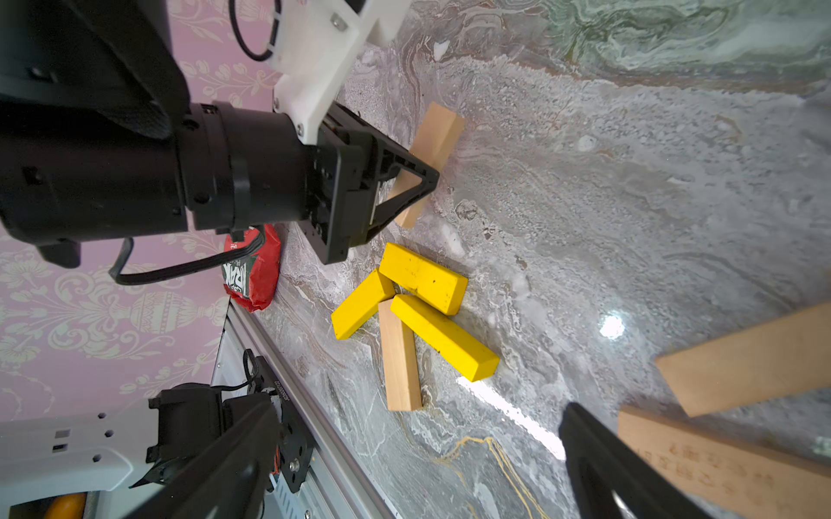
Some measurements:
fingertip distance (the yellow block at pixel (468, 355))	104 millimetres.
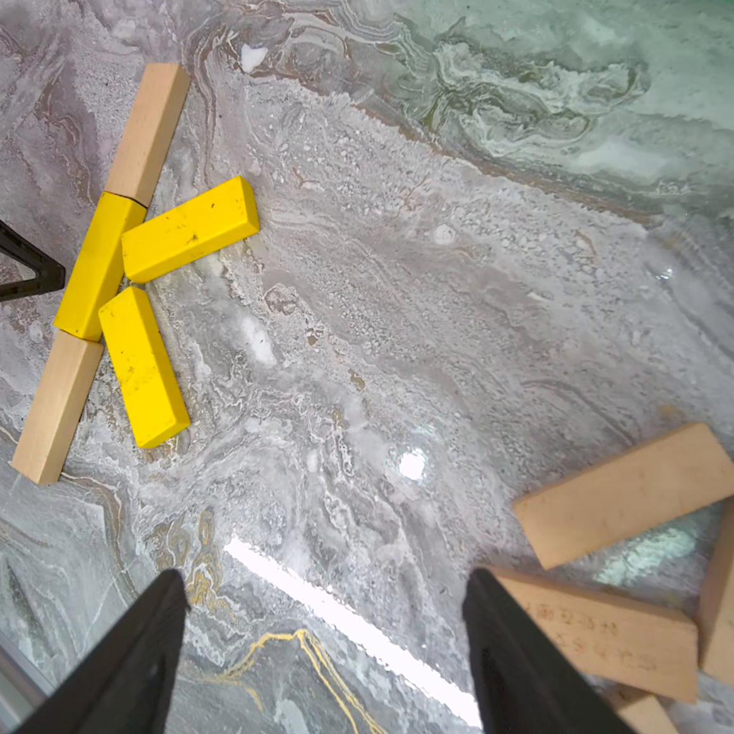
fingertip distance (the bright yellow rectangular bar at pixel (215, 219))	207 millimetres.
